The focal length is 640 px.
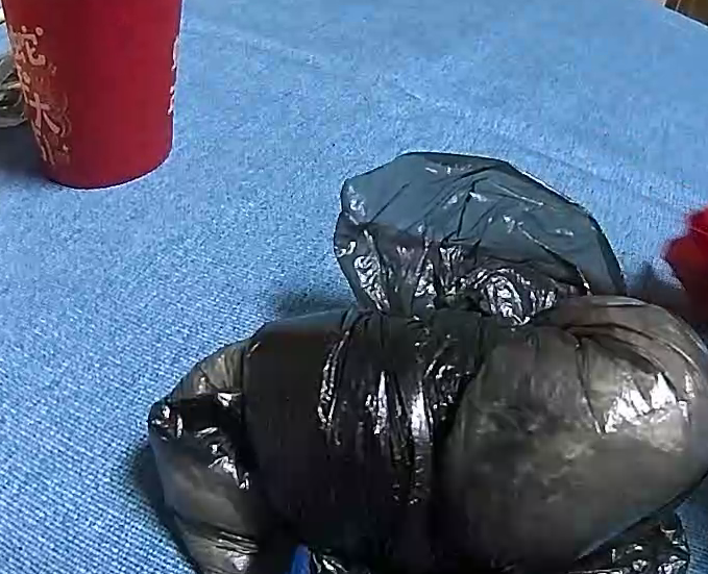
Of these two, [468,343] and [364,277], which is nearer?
[468,343]

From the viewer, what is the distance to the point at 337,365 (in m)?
0.110

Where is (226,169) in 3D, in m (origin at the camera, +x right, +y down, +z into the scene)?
(-0.046, -0.043, 0.224)

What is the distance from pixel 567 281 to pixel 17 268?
0.513 feet

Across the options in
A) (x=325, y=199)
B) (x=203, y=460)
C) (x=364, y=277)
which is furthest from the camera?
(x=325, y=199)

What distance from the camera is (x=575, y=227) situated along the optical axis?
0.141m

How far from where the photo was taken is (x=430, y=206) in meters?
0.148

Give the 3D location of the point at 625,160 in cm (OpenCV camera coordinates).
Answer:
(12.1, -6.0, 26.9)

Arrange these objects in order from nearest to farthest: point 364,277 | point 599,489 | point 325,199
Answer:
1. point 599,489
2. point 364,277
3. point 325,199

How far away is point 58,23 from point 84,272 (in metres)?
0.075

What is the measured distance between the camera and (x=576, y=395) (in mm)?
93

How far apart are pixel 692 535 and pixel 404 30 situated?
31.0 cm

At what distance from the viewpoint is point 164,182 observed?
0.215 meters

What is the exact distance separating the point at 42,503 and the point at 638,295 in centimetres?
18.5

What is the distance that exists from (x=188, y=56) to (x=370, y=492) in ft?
0.860

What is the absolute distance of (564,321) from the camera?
0.109 metres

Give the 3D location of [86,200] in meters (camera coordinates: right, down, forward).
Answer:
(-0.092, -0.031, 0.205)

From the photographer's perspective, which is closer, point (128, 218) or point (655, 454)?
point (655, 454)

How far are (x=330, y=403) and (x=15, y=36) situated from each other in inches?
6.19

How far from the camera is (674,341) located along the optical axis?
103mm

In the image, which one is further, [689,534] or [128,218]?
[128,218]

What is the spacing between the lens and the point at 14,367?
0.150 meters

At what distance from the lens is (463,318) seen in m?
0.115
